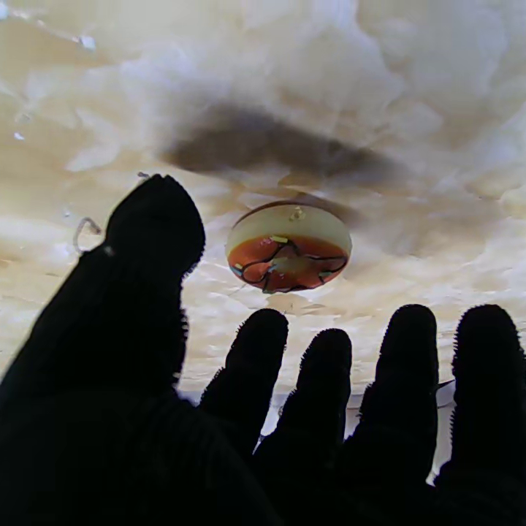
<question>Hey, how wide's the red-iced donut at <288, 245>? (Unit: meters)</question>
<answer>0.048 m</answer>
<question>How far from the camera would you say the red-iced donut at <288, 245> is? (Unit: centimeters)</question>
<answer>14.5 cm</answer>
